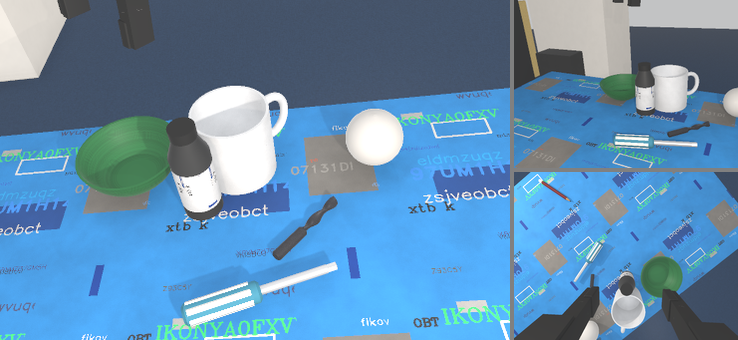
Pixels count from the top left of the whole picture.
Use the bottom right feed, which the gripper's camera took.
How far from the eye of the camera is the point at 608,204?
37.3cm

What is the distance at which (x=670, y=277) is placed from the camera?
0.368 meters

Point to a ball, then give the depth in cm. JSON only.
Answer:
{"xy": [590, 331], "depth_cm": 33.0}

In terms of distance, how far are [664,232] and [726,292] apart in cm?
110.3

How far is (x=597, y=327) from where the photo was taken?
1.156 ft

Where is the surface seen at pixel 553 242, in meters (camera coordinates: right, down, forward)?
(-0.254, -0.046, 0.379)

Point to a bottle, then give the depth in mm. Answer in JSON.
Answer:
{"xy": [626, 283], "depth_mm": 255}

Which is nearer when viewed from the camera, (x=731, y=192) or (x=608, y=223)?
(x=608, y=223)

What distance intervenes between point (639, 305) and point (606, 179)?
1.444 feet

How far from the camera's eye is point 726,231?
37.1 centimetres

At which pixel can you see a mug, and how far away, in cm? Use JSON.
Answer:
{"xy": [628, 309], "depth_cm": 37.9}

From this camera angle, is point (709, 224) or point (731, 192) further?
point (731, 192)

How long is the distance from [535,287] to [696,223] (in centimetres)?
60.8

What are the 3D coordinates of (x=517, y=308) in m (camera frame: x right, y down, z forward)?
(-0.387, 0.187, 0.388)

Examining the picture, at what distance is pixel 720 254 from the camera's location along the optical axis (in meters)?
0.373

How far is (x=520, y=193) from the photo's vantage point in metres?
0.375

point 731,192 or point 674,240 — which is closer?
point 674,240

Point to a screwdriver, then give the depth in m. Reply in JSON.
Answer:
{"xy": [590, 257], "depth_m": 0.356}

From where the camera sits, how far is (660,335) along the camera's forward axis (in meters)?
1.027

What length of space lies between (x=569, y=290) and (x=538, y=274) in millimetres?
123

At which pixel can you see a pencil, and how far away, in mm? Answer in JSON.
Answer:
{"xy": [553, 189], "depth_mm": 364}

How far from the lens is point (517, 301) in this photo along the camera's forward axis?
38.7cm

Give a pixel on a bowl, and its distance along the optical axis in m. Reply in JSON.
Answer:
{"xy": [661, 275], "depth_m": 0.374}
